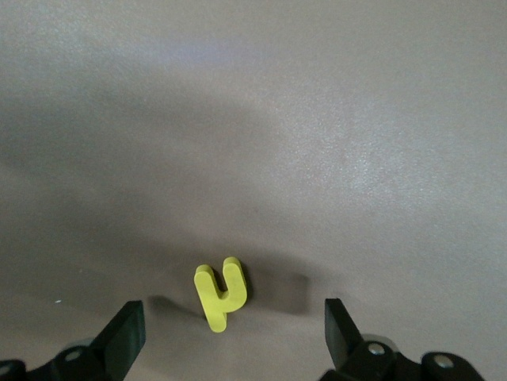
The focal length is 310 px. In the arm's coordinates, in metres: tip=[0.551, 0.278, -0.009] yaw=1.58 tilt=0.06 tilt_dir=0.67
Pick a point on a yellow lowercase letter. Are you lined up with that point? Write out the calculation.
Yellow lowercase letter: at (222, 295)
Spot straight below the gripper: (234, 303)
Error right in the picture ≈ -0.006 m
Error up in the picture ≈ 0.009 m
Picture right, in the arm's axes = (cos(yaw), sin(yaw)) = (cos(1.58), sin(1.58)) = (-0.009, 1.000)
Picture up, in the arm's axes = (-sin(yaw), cos(yaw)) = (-1.000, -0.009)
Move = error right * picture right + error up * picture up = -0.006 * (-0.009, 1.000) + 0.009 * (-1.000, -0.009) = (-0.009, -0.006) m
New position = tip + move = (0.551, 0.278) + (-0.009, -0.006) = (0.542, 0.272) m
Length of the move = sqrt((-0.009)^2 + (-0.006)^2) = 0.011 m
Lined up (within 0.02 m)? 0.011 < 0.02, so yes
